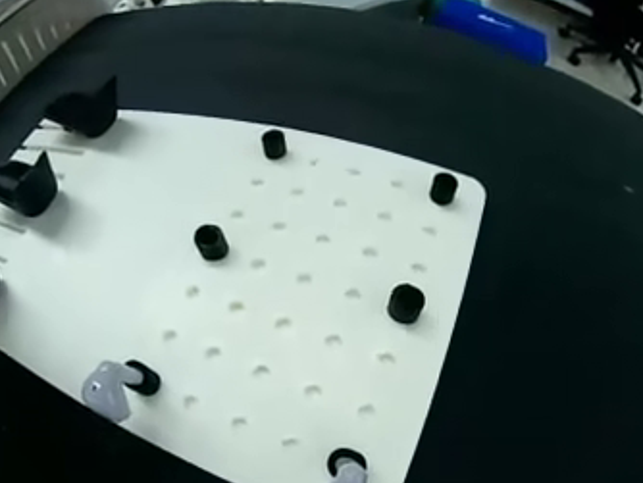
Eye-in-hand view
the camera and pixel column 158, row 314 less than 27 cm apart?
Yes.

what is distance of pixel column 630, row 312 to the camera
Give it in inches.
6.0 in.

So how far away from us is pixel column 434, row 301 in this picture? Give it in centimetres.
15.0 cm.

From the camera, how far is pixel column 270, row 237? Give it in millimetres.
169 mm.

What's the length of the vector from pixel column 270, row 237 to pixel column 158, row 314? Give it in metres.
0.056 m.

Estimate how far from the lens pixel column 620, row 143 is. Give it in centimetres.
22.5 cm.

